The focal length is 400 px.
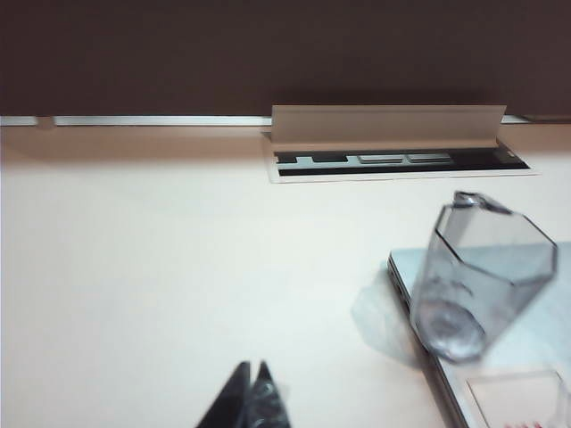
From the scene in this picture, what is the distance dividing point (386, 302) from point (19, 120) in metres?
0.560

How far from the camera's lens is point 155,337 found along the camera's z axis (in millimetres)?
334

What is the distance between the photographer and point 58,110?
0.558m

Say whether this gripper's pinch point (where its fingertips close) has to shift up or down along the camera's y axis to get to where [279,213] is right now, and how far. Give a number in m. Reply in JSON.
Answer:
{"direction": "up", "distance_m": 0.040}

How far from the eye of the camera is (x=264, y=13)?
0.512m

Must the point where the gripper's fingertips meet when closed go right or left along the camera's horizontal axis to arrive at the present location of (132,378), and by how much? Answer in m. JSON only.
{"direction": "left", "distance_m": 0.111}

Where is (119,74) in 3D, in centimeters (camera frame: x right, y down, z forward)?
(-22.9, -18.6, 53.7)

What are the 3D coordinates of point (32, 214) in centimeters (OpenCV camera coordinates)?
(-27.9, -0.1, 43.7)

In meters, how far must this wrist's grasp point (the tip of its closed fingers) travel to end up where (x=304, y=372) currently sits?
0.243

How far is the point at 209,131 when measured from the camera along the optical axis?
61.0 centimetres

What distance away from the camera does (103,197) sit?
0.468m

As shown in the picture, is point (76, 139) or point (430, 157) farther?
point (430, 157)

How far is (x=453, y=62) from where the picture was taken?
59.9 cm

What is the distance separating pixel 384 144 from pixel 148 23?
1.203 feet

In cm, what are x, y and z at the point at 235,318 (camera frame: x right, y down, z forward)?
(-5.0, 9.1, 35.5)

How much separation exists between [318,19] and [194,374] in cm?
44.7

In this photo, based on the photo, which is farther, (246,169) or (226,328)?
(246,169)

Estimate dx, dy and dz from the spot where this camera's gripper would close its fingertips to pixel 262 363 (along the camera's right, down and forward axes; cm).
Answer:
(-1.5, 8.1, 22.9)

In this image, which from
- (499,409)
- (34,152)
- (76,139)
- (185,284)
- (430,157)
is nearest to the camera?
(499,409)

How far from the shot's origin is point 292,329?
1.152 feet

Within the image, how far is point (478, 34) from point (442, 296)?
44.0 cm

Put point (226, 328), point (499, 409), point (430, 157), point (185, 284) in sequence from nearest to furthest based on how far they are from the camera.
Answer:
point (499, 409)
point (226, 328)
point (185, 284)
point (430, 157)

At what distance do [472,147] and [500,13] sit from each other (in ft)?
0.620

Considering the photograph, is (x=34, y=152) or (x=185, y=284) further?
(x=34, y=152)

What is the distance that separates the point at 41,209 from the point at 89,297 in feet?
0.490

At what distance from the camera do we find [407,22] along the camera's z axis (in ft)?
1.795

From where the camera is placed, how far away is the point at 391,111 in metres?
0.605
